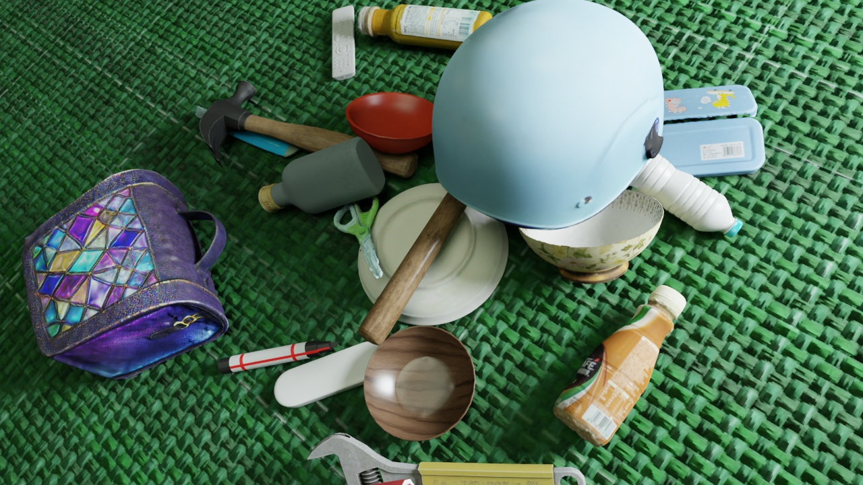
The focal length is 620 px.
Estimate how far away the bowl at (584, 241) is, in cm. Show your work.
Edge pixels: (536, 254), (663, 208)
True size across the view ≈ 13.9 cm
Size in the image = sqrt((663 - 536)^2 + (254 - 208)^2) = 135 px
Distance from the camera = focal length * true size / size in the image = 620 * 13.9 / 135 = 63.8 cm
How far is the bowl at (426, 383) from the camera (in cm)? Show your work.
Edge pixels: (419, 325), (419, 441)
True size across the view ≈ 12.1 cm
Size in the image = 441 - 325 = 116 px
Distance from the camera = focal length * true size / size in the image = 620 * 12.1 / 116 = 64.7 cm
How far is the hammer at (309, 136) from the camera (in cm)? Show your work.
Edge pixels: (201, 135), (416, 154)
True size across the view ≈ 28.4 cm
Size in the image = sqrt((416 - 201)^2 + (154 - 135)^2) = 216 px
Distance from the camera = focal length * true size / size in the image = 620 * 28.4 / 216 = 81.5 cm
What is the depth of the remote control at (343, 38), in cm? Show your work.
Edge pixels: (343, 7), (344, 79)
True size across the view ≈ 10.6 cm
Size in the image = sqrt((344 - 343)^2 + (79 - 7)^2) = 72 px
Distance from the camera = focal length * true size / size in the image = 620 * 10.6 / 72 = 91.3 cm
